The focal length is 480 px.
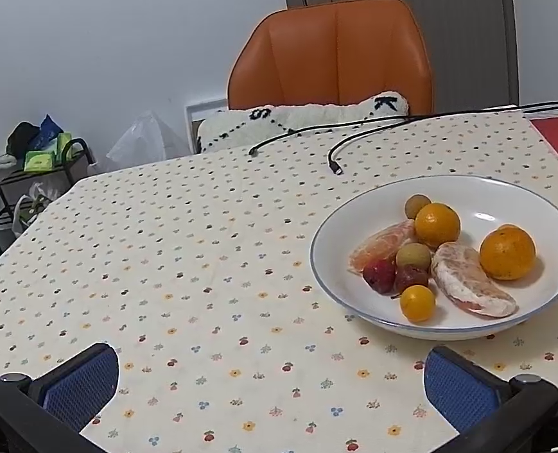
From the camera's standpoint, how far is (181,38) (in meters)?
1.780

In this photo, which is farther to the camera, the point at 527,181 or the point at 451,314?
the point at 527,181

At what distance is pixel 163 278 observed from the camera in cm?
44.5

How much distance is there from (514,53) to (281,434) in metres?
1.858

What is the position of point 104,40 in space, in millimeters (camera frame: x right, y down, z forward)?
(-720, -777, 1795)

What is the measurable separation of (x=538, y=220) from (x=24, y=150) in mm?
2060

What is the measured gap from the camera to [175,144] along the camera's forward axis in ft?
6.037

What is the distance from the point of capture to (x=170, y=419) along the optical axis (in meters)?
0.293

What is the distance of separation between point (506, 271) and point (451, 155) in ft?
0.867

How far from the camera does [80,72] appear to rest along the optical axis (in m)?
1.869

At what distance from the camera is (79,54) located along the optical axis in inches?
71.96

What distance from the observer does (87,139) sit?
2.026m

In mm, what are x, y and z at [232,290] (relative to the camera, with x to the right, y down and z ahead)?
(-40, 54, 405)

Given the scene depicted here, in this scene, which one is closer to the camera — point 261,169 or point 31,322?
point 31,322

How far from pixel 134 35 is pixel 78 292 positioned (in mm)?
1621

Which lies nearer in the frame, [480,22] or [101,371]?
[101,371]

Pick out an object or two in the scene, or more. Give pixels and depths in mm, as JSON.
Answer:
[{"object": "white bowl", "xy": [538, 208], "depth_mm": 356}, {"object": "dotted tablecloth", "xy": [223, 273], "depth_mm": 432}]

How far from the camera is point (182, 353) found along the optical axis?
0.347 meters
